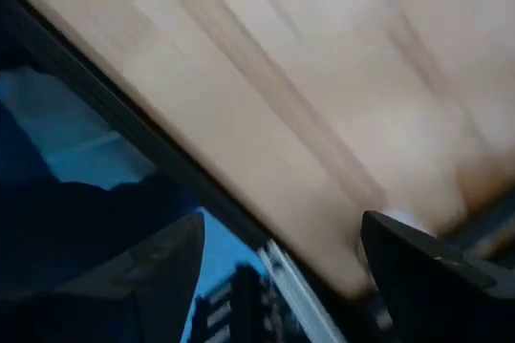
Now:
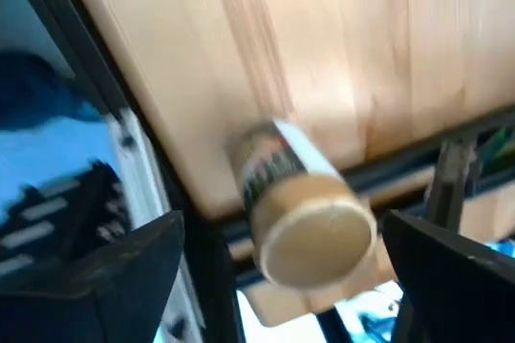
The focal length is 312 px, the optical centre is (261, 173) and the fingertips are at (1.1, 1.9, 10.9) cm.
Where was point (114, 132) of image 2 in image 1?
[264, 260]
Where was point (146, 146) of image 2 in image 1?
[289, 262]
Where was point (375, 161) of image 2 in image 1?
[477, 215]
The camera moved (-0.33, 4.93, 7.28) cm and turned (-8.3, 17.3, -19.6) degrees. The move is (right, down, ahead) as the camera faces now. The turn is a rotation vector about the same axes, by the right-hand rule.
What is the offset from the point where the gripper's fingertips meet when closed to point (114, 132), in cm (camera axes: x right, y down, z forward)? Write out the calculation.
Same point in image 1: (264, 260)
Lens distortion: small
With the camera's turn undone = (264, 260) rotated by (8.3, -17.3, 19.6) degrees = (147, 196)
Disparity in y = 196 - 132 = 64 px
Pixels from centre = 196 - 173 = 23 px
Depth = (focal length * move down - pixels from centre * move ahead) / disparity = (312 * 4.93 - 23 * 7.28) / 64 = (1538.16 - 167.44) / 64 = 1370.72 / 64 = 21.4 cm
Right of the camera = (x - centre x) * depth / focal length = (114 - 261) * 21.4 / 312 = -10.1 cm
Down from the camera = (y - centre y) * depth / focal length = (132 - 173) * 21.4 / 312 = -2.8 cm
Offset = (right, down, depth) - fingertips = (-10.1, -2.8, 21.4) - (1.1, 1.9, 10.9) = (-11.2, -4.7, 10.5) cm
If I closed now, would that point be between the fingertips? no
